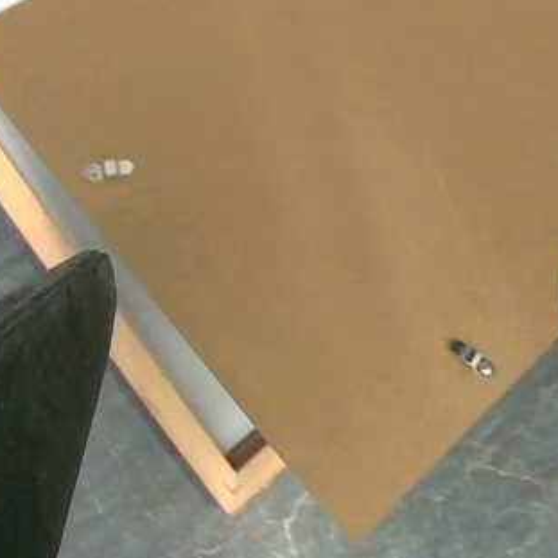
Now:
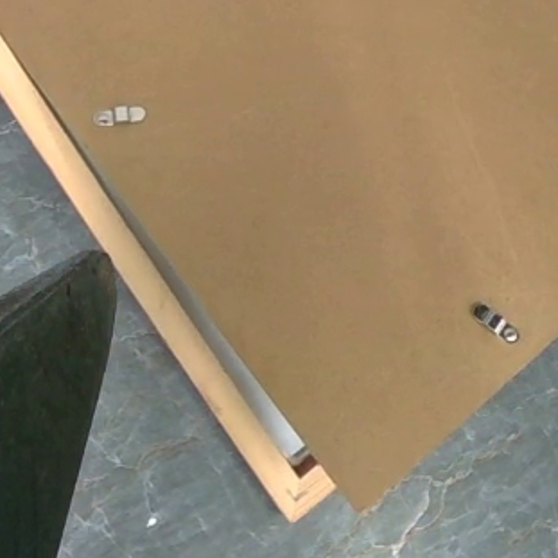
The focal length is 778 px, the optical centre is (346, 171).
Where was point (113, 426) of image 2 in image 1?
hidden
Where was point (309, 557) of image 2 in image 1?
[204, 533]
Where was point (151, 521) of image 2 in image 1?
hidden
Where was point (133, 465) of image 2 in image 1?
hidden
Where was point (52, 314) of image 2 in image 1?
on the gripper
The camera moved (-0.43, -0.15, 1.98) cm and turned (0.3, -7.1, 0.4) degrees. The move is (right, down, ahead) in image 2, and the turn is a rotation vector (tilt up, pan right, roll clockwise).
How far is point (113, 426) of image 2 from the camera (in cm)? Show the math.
Same point in image 1: hidden, so can't triangulate
Depth ≈ 36.4 cm
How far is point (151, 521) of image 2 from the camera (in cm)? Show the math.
Same point in image 1: hidden, so can't triangulate
Depth ≈ 36.1 cm
